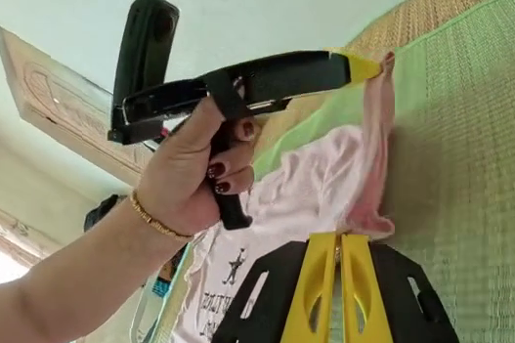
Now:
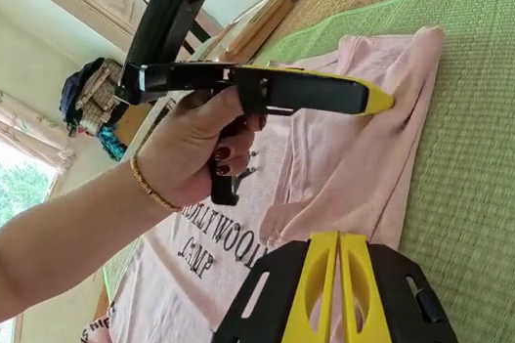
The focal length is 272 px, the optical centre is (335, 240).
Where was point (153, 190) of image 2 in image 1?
moved
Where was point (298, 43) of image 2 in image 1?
[266, 163]
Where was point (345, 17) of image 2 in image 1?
[292, 135]
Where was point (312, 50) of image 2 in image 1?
[274, 167]
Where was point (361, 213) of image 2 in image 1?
hidden
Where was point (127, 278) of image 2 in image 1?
out of view
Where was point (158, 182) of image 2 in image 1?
moved
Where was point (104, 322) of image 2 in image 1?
out of view
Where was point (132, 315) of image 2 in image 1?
out of view
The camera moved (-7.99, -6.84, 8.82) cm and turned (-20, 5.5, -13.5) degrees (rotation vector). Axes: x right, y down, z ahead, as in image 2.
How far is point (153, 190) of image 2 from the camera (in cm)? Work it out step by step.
Match in image 1: it moved, so can't triangulate
Depth by eye ≈ 18.3 cm
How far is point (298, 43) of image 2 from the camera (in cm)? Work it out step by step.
Match in image 1: (266, 163)
Lens distortion: too large to triangulate
Depth by eye ≈ 40.5 cm
